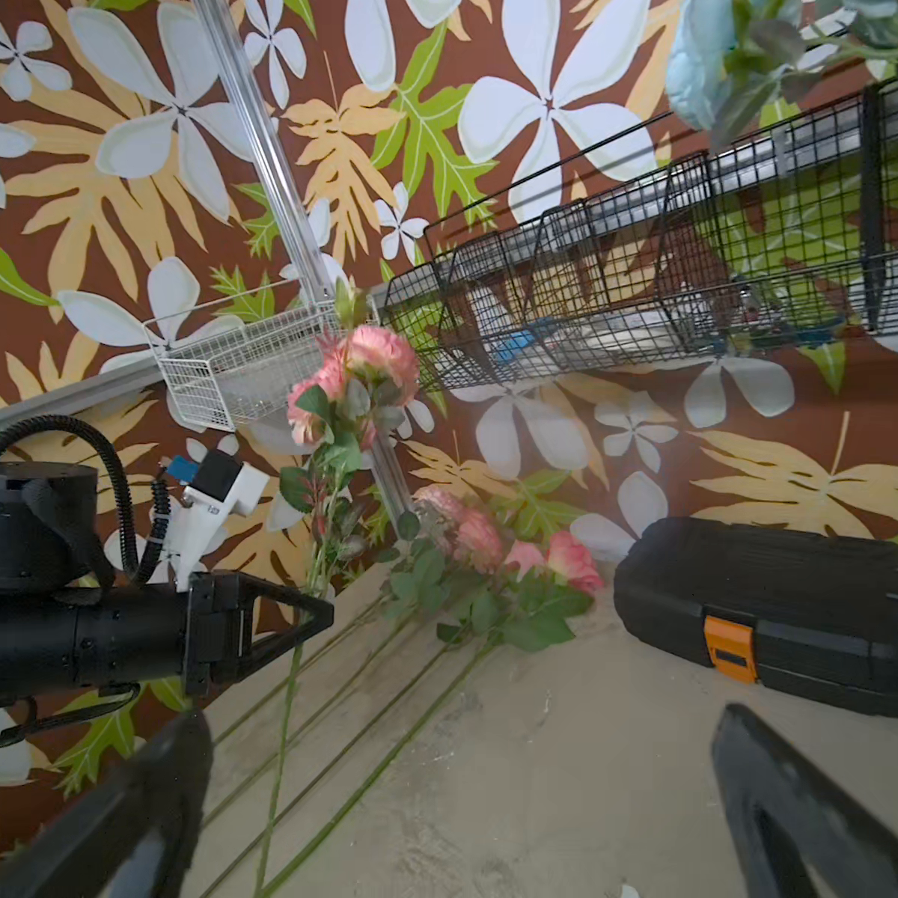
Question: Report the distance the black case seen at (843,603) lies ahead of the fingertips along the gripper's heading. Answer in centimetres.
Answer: 24.3 cm

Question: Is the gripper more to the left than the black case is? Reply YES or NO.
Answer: YES

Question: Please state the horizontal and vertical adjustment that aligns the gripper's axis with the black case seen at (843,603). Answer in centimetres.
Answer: right by 30.0 cm / down by 19.1 cm

